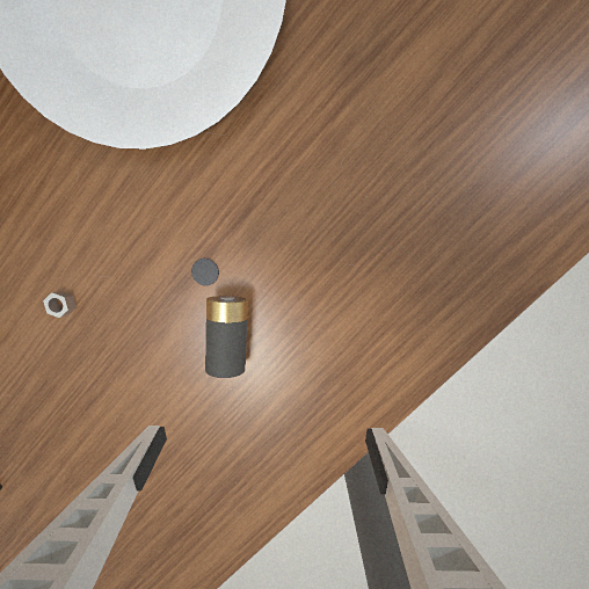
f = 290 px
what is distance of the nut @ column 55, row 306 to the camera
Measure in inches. About 9.7 inches
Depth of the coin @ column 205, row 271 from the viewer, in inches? About 9.6 inches
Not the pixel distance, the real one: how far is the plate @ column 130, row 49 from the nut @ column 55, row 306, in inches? About 8.4 inches
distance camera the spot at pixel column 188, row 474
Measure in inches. About 10.8 inches
